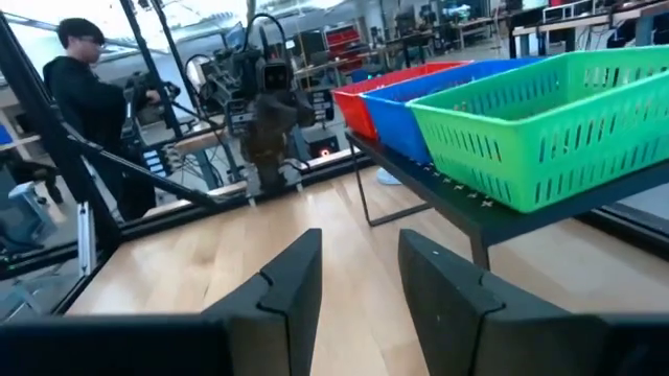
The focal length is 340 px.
### how far the green basket at pixel (545, 130) from gripper fingers
around 112 millimeters

### how far the red basket at pixel (349, 100) from gripper fingers
around 311 millimeters

### how far the blue basket at pixel (393, 119) from gripper fingers
around 201 millimeters

